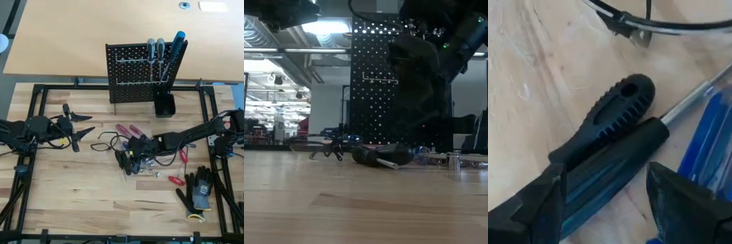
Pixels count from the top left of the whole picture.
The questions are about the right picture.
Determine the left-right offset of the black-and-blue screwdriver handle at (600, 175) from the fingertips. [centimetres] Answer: left 0.1 centimetres
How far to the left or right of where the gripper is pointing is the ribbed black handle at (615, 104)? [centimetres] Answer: right 0.9 centimetres
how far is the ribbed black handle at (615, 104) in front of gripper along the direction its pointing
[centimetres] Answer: roughly 5.2 centimetres
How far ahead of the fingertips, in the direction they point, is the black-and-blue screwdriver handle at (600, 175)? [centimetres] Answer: roughly 2.7 centimetres
